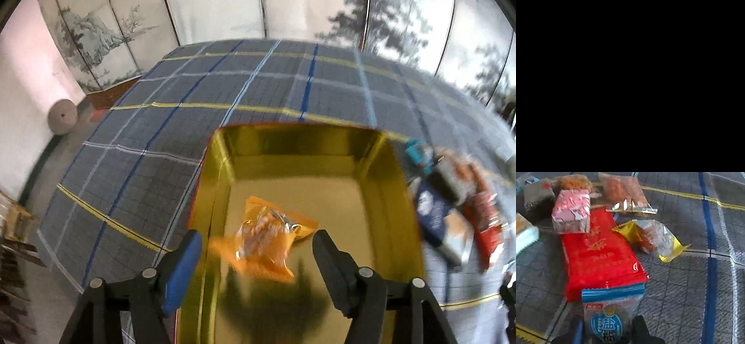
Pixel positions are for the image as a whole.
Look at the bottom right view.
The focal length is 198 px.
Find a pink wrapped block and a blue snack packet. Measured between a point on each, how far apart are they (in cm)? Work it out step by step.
Pink wrapped block: pixel (571, 210), depth ≈ 16.3 cm
Blue snack packet: pixel (609, 323), depth ≈ 11.1 cm
Difference in the image plane ≈ 8.7 cm
Depth difference = 16.3 − 11.1 = 5.2 cm
Total distance = √(difference in the image plane² + depth difference²) = √(8.7² + 5.2²) = 10.1 cm
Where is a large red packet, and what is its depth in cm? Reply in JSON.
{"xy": [598, 252], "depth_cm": 15.6}
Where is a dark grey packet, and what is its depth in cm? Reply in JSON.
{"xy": [537, 196], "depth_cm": 20.5}
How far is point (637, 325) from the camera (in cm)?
10.0
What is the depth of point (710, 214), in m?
0.201
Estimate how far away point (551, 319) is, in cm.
13.7
